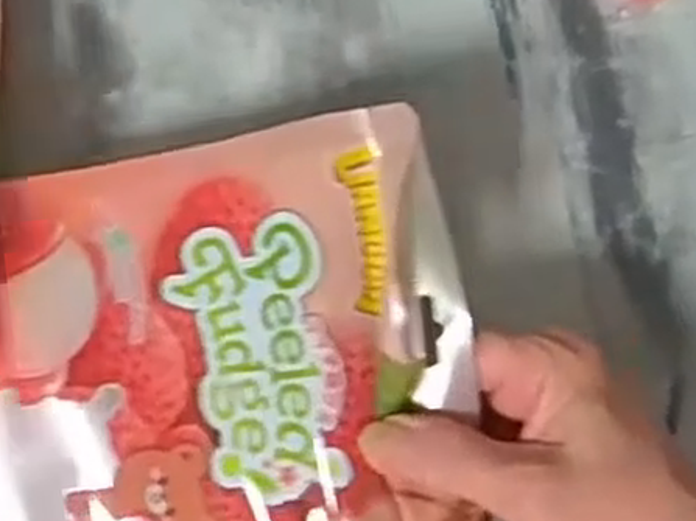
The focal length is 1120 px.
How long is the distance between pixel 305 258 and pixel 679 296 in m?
0.17

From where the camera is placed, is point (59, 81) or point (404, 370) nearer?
point (404, 370)

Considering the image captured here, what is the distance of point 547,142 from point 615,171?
0.099 feet

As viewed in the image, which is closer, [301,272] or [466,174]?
[301,272]

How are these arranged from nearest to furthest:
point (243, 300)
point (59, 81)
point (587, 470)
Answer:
point (587, 470) < point (243, 300) < point (59, 81)

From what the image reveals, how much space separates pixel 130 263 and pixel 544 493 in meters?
0.16

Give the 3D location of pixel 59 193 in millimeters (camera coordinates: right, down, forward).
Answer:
(-105, -24, 403)

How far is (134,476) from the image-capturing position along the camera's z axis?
1.283ft

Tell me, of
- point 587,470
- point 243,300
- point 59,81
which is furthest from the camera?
point 59,81

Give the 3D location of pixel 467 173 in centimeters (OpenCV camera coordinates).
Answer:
(4.9, -3.6, 46.1)

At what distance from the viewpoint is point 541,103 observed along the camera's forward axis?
18.25 inches

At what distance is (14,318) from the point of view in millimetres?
394

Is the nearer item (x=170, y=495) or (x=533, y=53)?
(x=170, y=495)

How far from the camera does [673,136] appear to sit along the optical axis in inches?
18.16

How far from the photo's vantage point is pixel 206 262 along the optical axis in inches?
15.50

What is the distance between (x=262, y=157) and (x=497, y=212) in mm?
117

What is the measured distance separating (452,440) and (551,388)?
0.04 metres

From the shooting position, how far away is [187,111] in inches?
17.89

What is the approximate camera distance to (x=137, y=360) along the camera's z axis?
39.4cm

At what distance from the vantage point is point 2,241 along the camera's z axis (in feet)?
1.31

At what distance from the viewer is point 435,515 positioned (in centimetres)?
37.5

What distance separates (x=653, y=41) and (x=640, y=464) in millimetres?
193

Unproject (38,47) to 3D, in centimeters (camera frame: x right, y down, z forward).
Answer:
(-12.7, -8.8, 45.6)
